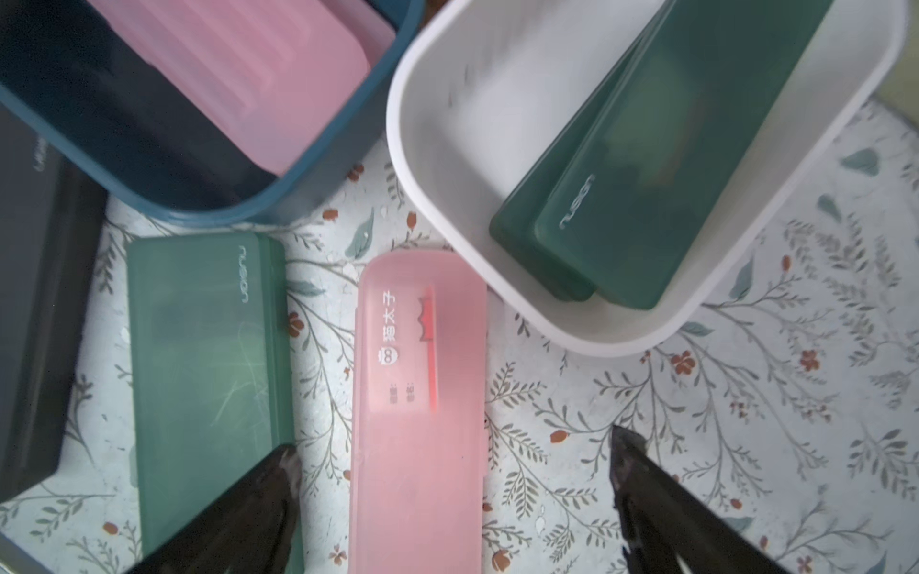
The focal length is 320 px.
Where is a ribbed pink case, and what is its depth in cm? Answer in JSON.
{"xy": [419, 453], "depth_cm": 18.5}
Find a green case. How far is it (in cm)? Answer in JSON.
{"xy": [206, 283], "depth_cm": 16.8}
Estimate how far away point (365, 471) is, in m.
0.18
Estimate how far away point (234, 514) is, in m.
0.07
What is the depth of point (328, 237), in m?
0.20
